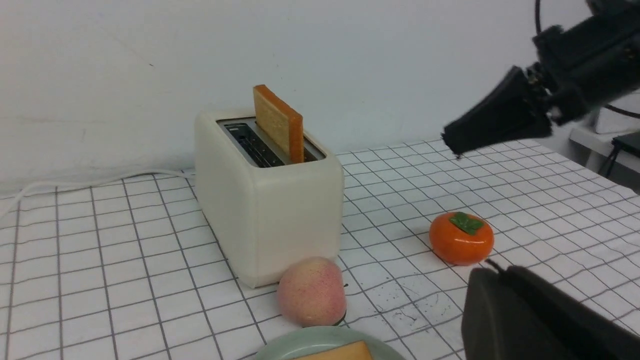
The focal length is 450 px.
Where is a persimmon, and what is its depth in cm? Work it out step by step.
Pixel: (461, 233)
Edge pixels: (429, 239), (493, 239)
Apparent span = 493 - 429 = 64 px
Actual span ≈ 8.5 cm
Distance from the camera = focal length * actual span / apparent span = 450 * 8.5 / 64 = 59.8 cm
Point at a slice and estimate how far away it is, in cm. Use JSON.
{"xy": [278, 120], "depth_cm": 52.2}
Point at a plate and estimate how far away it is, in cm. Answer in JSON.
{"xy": [316, 339], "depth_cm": 48.3}
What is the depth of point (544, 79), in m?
0.324
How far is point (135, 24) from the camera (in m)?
0.667
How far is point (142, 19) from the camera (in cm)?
66.8
